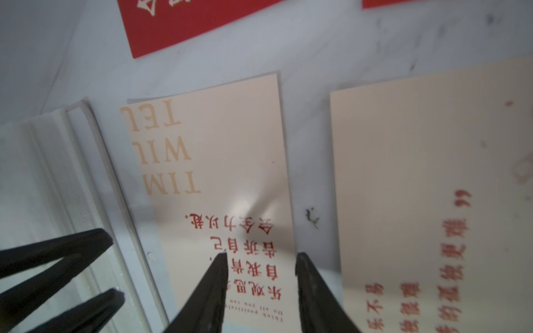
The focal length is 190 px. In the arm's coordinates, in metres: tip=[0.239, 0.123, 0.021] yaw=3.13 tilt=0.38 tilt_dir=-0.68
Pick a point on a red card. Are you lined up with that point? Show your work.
Red card: pixel (160, 22)
Going straight down, the gripper lands at: (268, 249)
Error right in the image ≈ -0.058 m
Error up in the image ≈ 0.112 m
Image right, in the arm's axes = (cos(yaw), sin(yaw)) = (cos(3.13), sin(3.13)) = (-1.000, 0.012)
Image up, in the arm's axes = (-sin(yaw), cos(yaw)) = (-0.012, -1.000)
Move = error right × image right + error up × image up = -0.058 × (-1.000, 0.012) + 0.112 × (-0.012, -1.000) = (0.057, -0.113) m
Goal = tip + move = (0.239, 0.123) + (0.057, -0.113) = (0.296, 0.010) m
Distance to move = √(0.057² + (-0.113)²) = 0.127 m
Lined up (within 0.02 m)? 0.127 ≥ 0.02, so no
